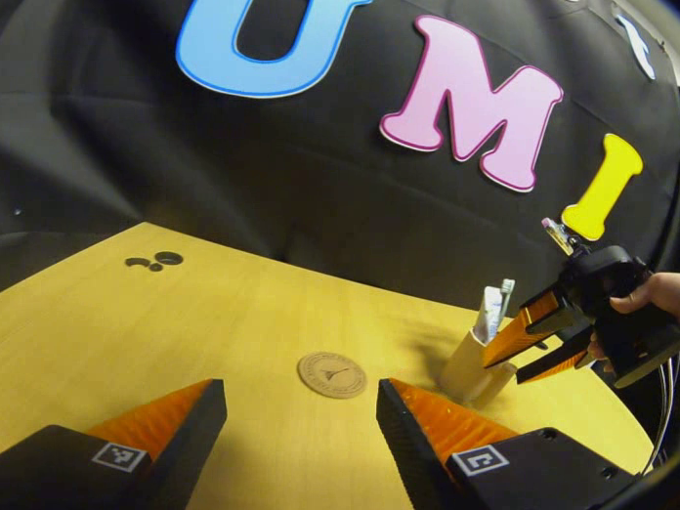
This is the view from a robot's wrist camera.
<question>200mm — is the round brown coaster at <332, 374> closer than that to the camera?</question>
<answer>no</answer>
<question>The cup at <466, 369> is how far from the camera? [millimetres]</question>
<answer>365mm, roughly.</answer>
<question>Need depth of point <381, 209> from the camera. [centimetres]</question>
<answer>Roughly 57.6cm from the viewpoint.</answer>
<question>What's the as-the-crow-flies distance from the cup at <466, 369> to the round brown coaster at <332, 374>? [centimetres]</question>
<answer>roughly 17.7cm</answer>
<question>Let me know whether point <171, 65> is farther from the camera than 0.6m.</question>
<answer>no</answer>
